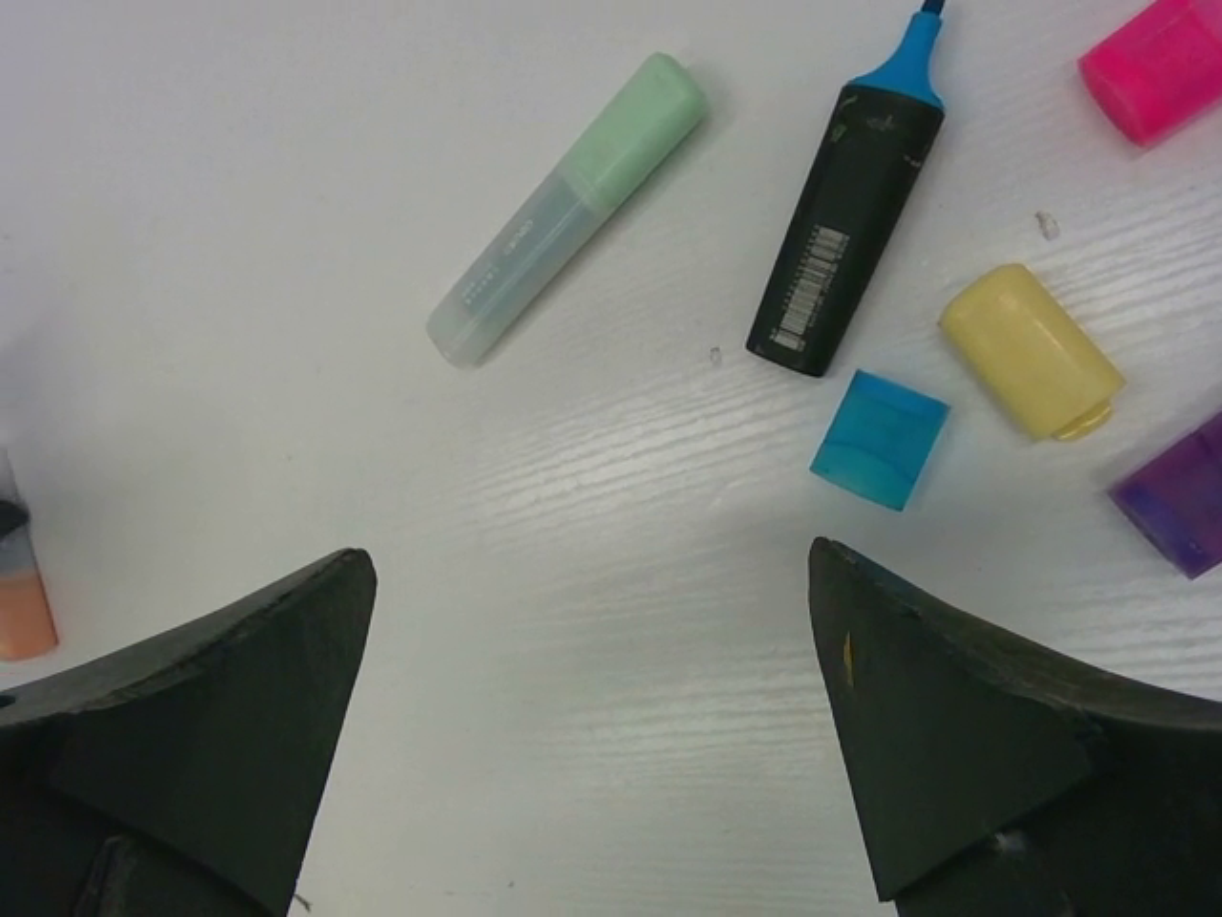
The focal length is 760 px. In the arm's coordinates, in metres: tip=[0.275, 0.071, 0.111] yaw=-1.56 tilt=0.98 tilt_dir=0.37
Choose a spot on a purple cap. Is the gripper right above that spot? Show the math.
Purple cap: pixel (1173, 497)
Spot straight below the gripper: (734, 529)
Error right in the image ≈ 0.107 m
Error up in the image ≈ 0.010 m
Image right, in the arm's axes = (cos(yaw), sin(yaw)) = (cos(-1.56), sin(-1.56)) = (0.011, -1.000)
Image up, in the arm's axes = (-sin(yaw), cos(yaw)) = (1.000, 0.011)
Move = error right * image right + error up * image up = 0.107 * (0.011, -1.000) + 0.010 * (1.000, 0.011) = (0.011, -0.107) m
Goal = tip + move = (0.275, 0.071) + (0.011, -0.107) = (0.286, -0.036) m
Length of the move = sqrt(0.011^2 + (-0.107)^2) = 0.108 m
Lined up (within 0.02 m)? 0.108 >= 0.02, so no
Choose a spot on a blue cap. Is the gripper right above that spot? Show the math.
Blue cap: pixel (884, 430)
Spot straight below the gripper: (734, 529)
Error right in the image ≈ 0.046 m
Error up in the image ≈ 0.028 m
Image right, in the arm's axes = (cos(yaw), sin(yaw)) = (cos(-1.56), sin(-1.56)) = (0.011, -1.000)
Image up, in the arm's axes = (-sin(yaw), cos(yaw)) = (1.000, 0.011)
Move = error right * image right + error up * image up = 0.046 * (0.011, -1.000) + 0.028 * (1.000, 0.011) = (0.029, -0.046) m
Goal = tip + move = (0.275, 0.071) + (0.029, -0.046) = (0.304, 0.025) m
Length of the move = sqrt(0.029^2 + (-0.046)^2) = 0.054 m
Lined up (within 0.02 m)? 0.054 >= 0.02, so no
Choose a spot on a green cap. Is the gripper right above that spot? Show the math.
Green cap: pixel (659, 106)
Spot straight below the gripper: (734, 529)
Error right in the image ≈ -0.011 m
Error up in the image ≈ 0.121 m
Image right, in the arm's axes = (cos(yaw), sin(yaw)) = (cos(-1.56), sin(-1.56)) = (0.011, -1.000)
Image up, in the arm's axes = (-sin(yaw), cos(yaw)) = (1.000, 0.011)
Move = error right * image right + error up * image up = -0.011 * (0.011, -1.000) + 0.121 * (1.000, 0.011) = (0.121, 0.012) m
Goal = tip + move = (0.275, 0.071) + (0.121, 0.012) = (0.396, 0.083) m
Length of the move = sqrt(0.121^2 + 0.012^2) = 0.122 m
Lined up (within 0.02 m)? 0.122 >= 0.02, so no
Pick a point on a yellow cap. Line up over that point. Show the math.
Yellow cap: pixel (1045, 371)
Spot straight below the gripper: (734, 529)
Error right in the image ≈ 0.082 m
Error up in the image ≈ 0.039 m
Image right, in the arm's axes = (cos(yaw), sin(yaw)) = (cos(-1.56), sin(-1.56)) = (0.011, -1.000)
Image up, in the arm's axes = (-sin(yaw), cos(yaw)) = (1.000, 0.011)
Move = error right * image right + error up * image up = 0.082 * (0.011, -1.000) + 0.039 * (1.000, 0.011) = (0.040, -0.082) m
Goal = tip + move = (0.275, 0.071) + (0.040, -0.082) = (0.315, -0.011) m
Length of the move = sqrt(0.040^2 + (-0.082)^2) = 0.091 m
Lined up already (within 0.02 m)? 0.091 >= 0.02, so no
